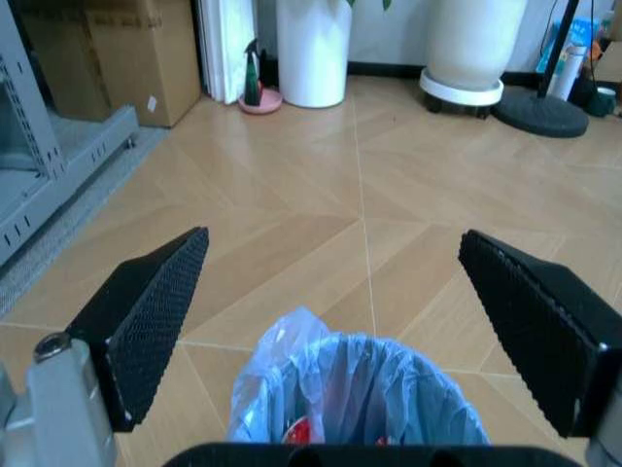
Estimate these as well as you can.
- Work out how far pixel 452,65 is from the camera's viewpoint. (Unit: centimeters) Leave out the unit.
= 142.6
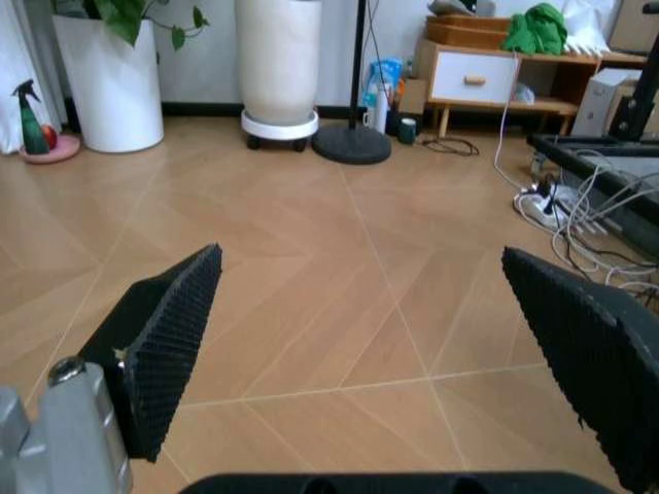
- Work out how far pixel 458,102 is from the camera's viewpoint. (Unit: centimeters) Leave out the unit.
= 184.7
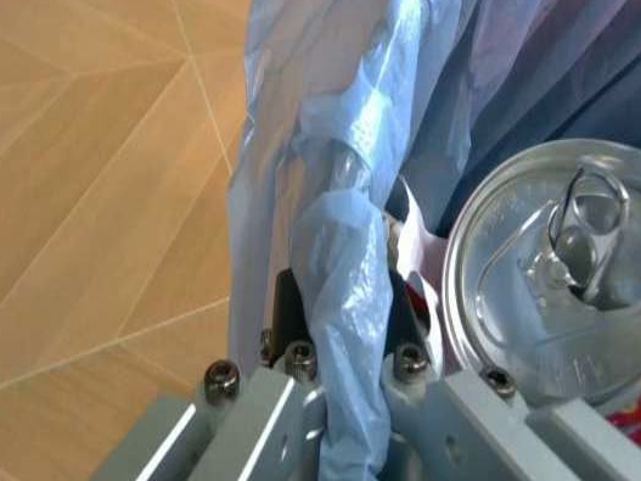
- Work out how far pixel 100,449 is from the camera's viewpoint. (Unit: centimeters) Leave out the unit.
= 41.8
